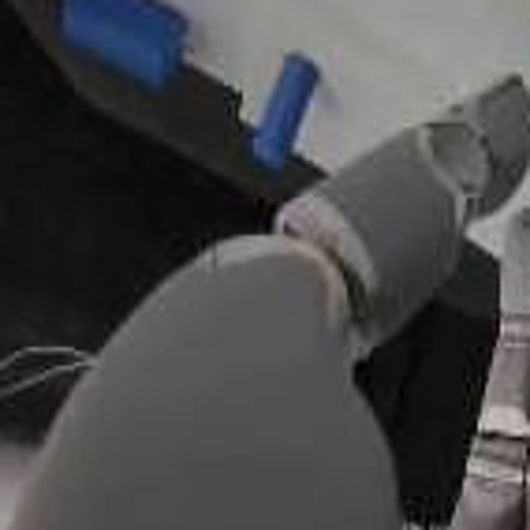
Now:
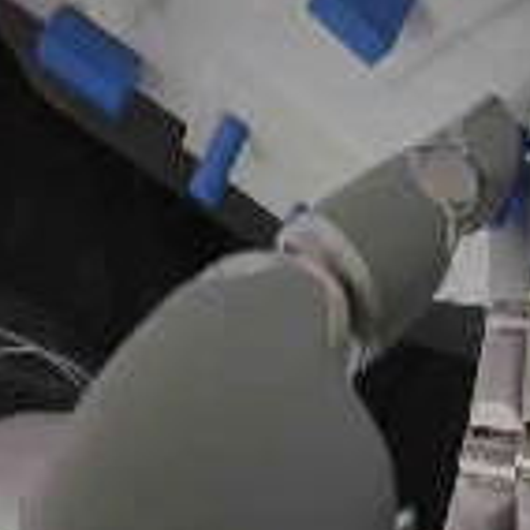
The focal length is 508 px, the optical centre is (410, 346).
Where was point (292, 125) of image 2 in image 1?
[376, 55]
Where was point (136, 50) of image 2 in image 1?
[178, 9]
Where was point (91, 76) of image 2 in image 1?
[127, 48]
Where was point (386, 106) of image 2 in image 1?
out of view
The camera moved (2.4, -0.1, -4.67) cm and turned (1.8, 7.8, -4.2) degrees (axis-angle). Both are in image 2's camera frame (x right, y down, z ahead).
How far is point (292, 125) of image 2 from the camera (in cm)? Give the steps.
Match in image 1: (376, 55)
Lens distortion: too large to triangulate
Depth: about 23.0 cm
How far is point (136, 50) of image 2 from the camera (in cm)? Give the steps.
Match in image 1: (178, 9)
Lens distortion: too large to triangulate
Depth: about 23.8 cm
